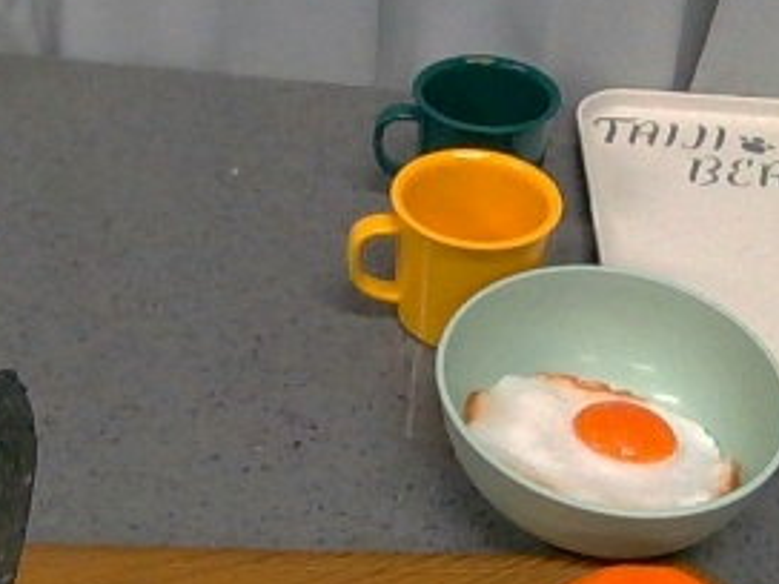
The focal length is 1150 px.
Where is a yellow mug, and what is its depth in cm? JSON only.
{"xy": [465, 247], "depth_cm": 47.3}
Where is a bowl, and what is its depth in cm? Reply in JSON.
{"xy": [631, 330], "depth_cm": 47.9}
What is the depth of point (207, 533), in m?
0.427
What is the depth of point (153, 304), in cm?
53.8
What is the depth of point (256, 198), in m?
0.617
